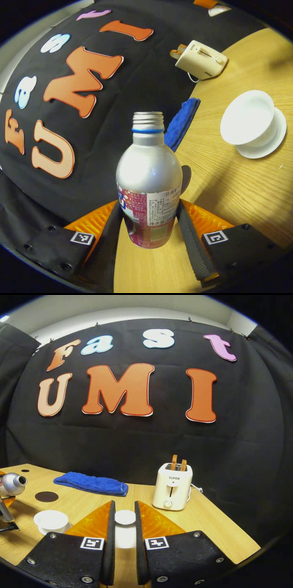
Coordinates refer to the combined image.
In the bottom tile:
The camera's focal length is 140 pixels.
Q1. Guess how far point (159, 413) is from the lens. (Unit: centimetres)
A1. 59.6 cm from the camera.

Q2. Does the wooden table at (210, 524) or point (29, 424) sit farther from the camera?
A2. It would be point (29, 424).

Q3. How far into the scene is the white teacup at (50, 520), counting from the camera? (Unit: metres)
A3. That's 0.194 m.

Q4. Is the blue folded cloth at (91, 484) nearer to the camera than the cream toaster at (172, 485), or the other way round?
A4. the cream toaster

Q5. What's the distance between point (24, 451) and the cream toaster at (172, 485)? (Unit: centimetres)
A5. The distance is about 99.4 cm.

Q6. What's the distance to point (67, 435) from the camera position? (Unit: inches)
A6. Around 26.1 in.

